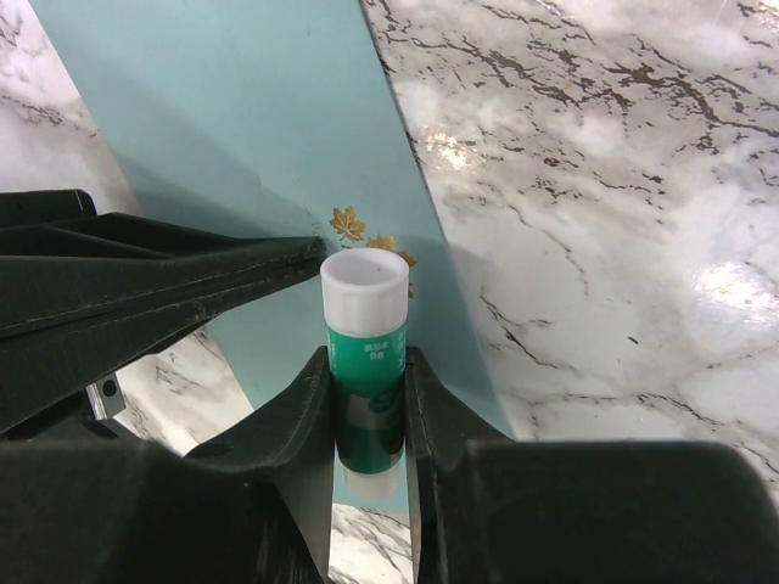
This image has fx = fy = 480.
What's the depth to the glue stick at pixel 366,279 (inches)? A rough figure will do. 4 in
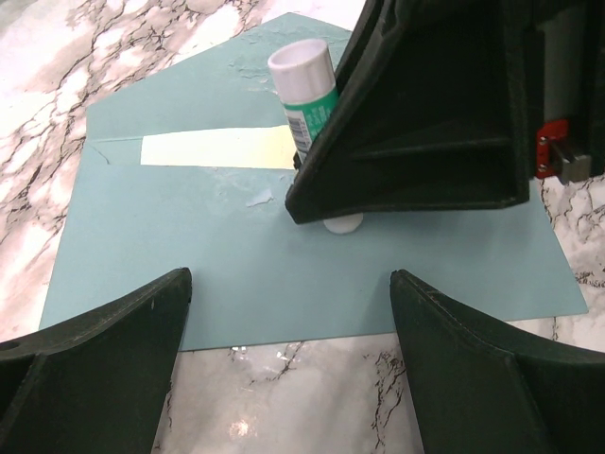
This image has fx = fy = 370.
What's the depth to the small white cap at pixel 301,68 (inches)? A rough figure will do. 4 in
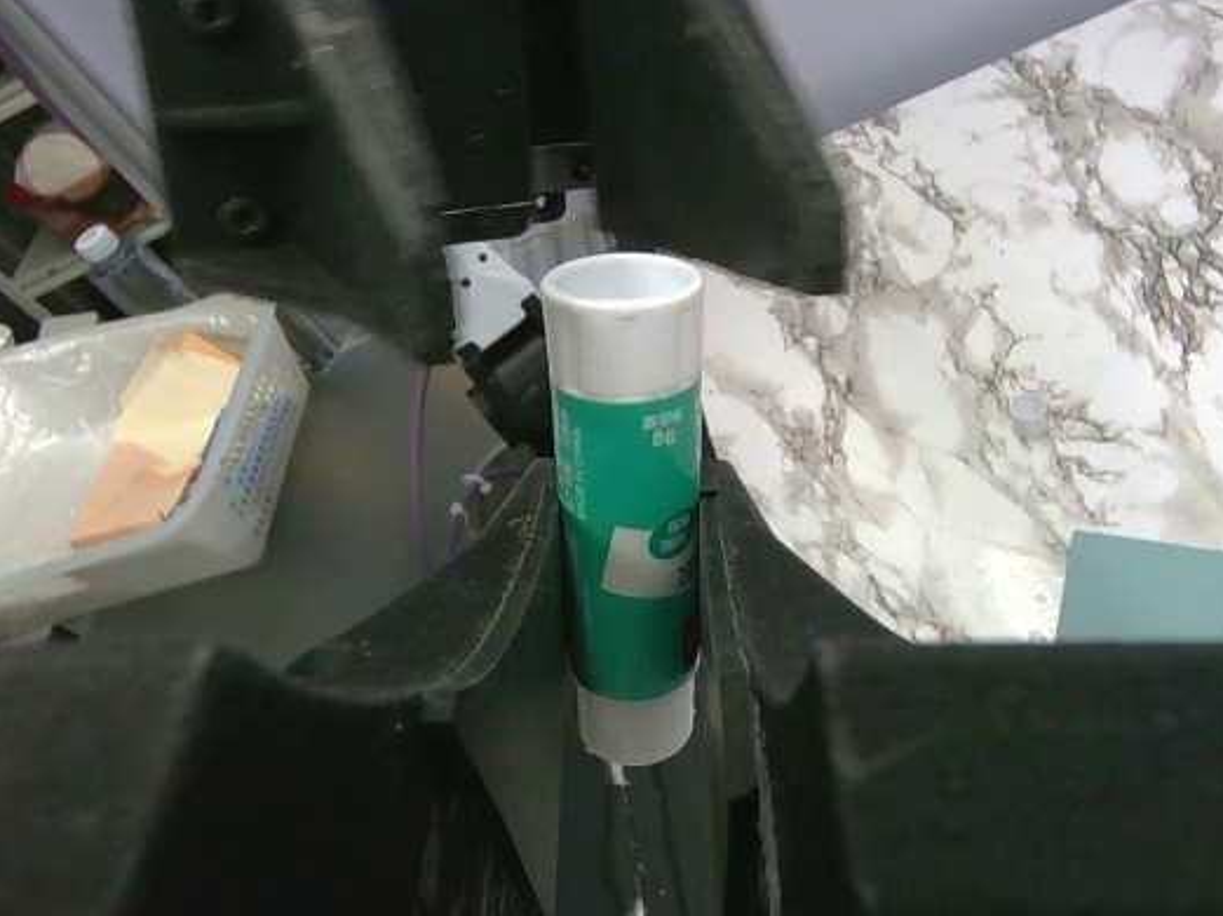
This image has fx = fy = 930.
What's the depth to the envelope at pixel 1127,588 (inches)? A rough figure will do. 19 in
